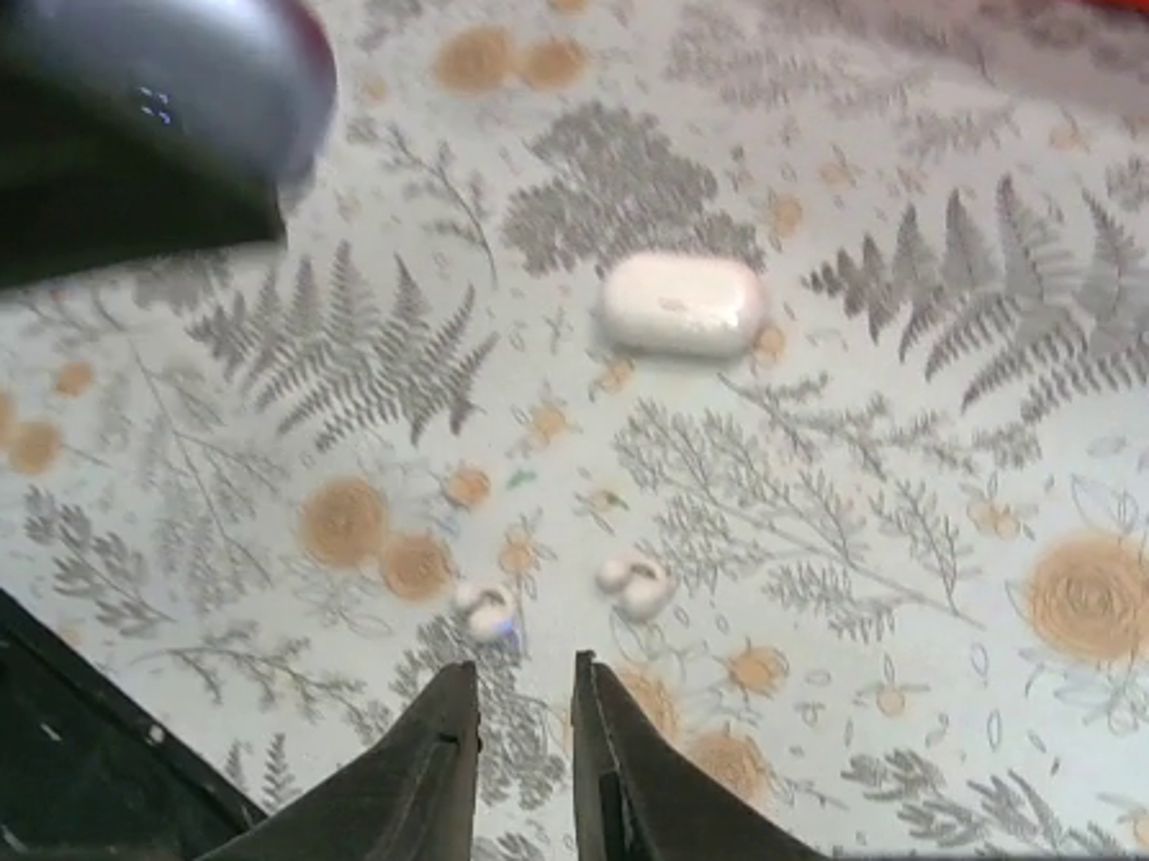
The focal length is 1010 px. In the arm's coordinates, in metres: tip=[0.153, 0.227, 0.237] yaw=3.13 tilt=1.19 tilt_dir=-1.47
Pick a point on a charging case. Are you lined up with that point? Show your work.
Charging case: pixel (168, 21)
Where the gripper would land if lowered vertically: (705, 797)
Offset right in the picture ~ -0.066 m
Offset up in the picture ~ 0.127 m
Picture right, in the arm's axes = (cos(yaw), sin(yaw)) = (cos(3.13), sin(3.13)) = (-1.000, 0.012)
Picture up, in the arm's axes = (-sin(yaw), cos(yaw)) = (-0.012, -1.000)
Move = offset right * picture right + offset up * picture up = -0.066 * (-1.000, 0.012) + 0.127 * (-0.012, -1.000) = (0.064, -0.128) m
Target = tip + move = (0.153, 0.227) + (0.064, -0.128) = (0.217, 0.099) m
Distance to move = sqrt(0.064**2 + (-0.128)**2) = 0.143 m
Lined up (within 0.02 m)? 0.143 >= 0.02, so no
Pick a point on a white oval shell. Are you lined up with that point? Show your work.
White oval shell: pixel (667, 301)
Where the gripper would land if lowered vertically: (705, 797)
Offset right in the picture ~ -0.003 m
Offset up in the picture ~ 0.187 m
Picture right, in the arm's axes = (cos(yaw), sin(yaw)) = (cos(3.13), sin(3.13)) = (-1.000, 0.012)
Picture up, in the arm's axes = (-sin(yaw), cos(yaw)) = (-0.012, -1.000)
Move = offset right * picture right + offset up * picture up = -0.003 * (-1.000, 0.012) + 0.187 * (-0.012, -1.000) = (0.001, -0.187) m
Target = tip + move = (0.153, 0.227) + (0.001, -0.187) = (0.154, 0.040) m
Distance to move = sqrt(0.001**2 + (-0.187)**2) = 0.187 m
Lined up (within 0.02 m)? 0.187 >= 0.02, so no
